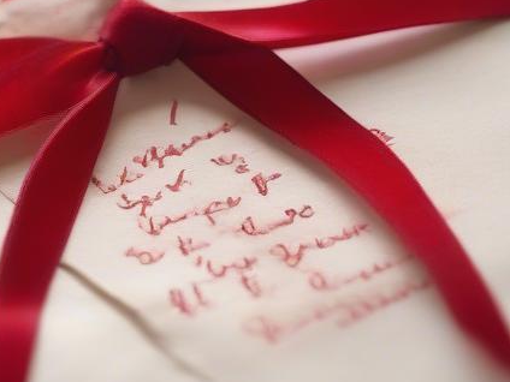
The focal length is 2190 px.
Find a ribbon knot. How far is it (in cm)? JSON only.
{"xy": [140, 37], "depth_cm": 32.3}
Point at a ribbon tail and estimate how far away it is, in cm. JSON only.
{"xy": [13, 336], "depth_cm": 29.0}
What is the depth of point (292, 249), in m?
0.302
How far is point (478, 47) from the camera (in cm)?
32.9
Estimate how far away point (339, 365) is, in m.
0.288
